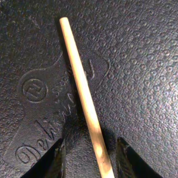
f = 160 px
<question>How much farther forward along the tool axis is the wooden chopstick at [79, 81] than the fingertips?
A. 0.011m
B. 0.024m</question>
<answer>A.</answer>
